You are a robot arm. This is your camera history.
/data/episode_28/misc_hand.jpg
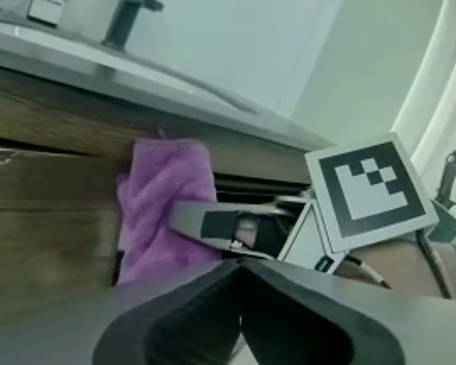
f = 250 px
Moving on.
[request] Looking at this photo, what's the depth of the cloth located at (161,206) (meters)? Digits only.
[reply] 0.23
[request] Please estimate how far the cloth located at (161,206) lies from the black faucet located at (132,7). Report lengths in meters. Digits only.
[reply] 0.48
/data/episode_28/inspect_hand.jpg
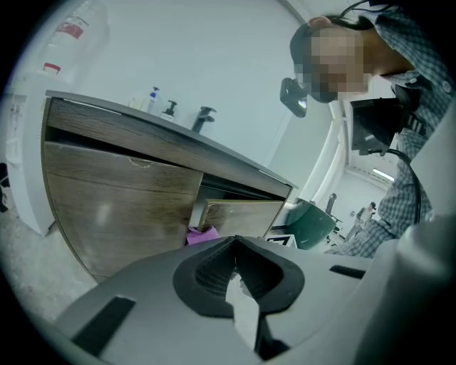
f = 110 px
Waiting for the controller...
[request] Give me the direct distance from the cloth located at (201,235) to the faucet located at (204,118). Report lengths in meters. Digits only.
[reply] 0.51
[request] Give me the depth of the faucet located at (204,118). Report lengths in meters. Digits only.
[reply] 0.48
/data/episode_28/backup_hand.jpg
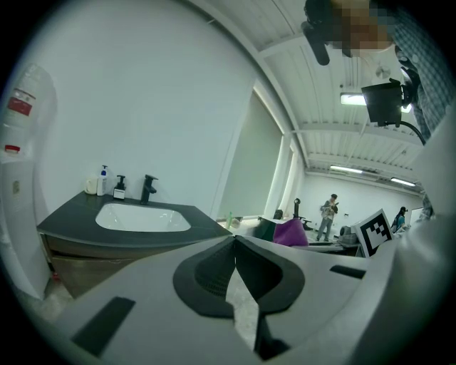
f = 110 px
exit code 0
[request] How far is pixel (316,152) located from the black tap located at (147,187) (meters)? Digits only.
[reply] 5.01
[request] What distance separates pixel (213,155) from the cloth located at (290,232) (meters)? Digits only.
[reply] 0.92
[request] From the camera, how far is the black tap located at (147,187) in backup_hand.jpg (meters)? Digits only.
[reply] 0.56
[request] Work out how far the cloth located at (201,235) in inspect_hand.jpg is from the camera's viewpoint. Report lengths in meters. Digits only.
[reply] 0.25
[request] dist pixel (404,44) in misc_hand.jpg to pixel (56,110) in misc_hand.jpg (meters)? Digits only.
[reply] 2.14
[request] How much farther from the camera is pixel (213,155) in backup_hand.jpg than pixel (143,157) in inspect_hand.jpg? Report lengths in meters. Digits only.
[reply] 0.82
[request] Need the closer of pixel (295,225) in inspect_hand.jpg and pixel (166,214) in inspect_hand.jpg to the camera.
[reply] pixel (166,214) in inspect_hand.jpg
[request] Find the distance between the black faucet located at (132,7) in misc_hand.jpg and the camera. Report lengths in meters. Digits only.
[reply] 0.45
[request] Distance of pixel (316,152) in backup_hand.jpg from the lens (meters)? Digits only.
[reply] 3.50
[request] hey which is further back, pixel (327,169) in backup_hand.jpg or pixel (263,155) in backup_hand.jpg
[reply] pixel (327,169) in backup_hand.jpg
